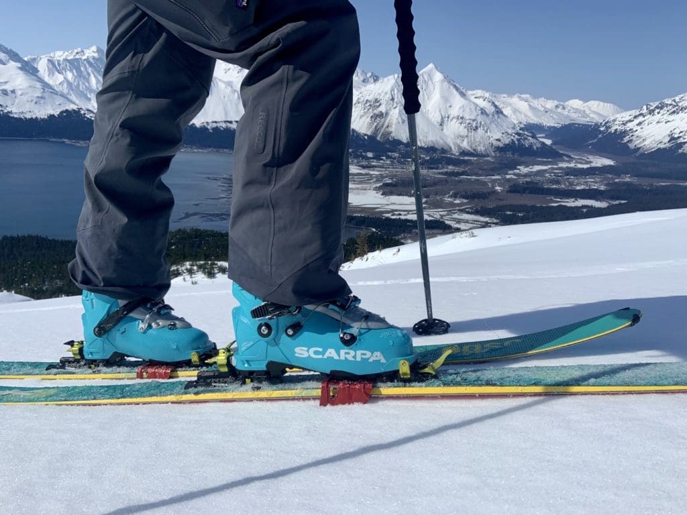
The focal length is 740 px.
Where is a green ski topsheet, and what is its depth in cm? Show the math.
Position in the image: (536, 338)
Endpoints: (420, 359), (641, 316)
Size in the image = √((641 - 420)² + (359 - 316)²) = 225 px
Real size ≈ 39.9 cm
Distance = focal length × real size / size in the image = 740 × 39.9 / 225 = 131.2 cm
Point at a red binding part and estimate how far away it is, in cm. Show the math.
Position in the image: (344, 392)
Endpoints: (320, 393), (372, 390)
Size in the image = √((372 - 320)² + (393 - 390)²) = 52 px
Real size ≈ 7.9 cm
Distance = focal length × real size / size in the image = 740 × 7.9 / 52 = 112.4 cm
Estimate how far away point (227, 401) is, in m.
1.157
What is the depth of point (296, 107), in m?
1.088
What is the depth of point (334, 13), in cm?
110.0
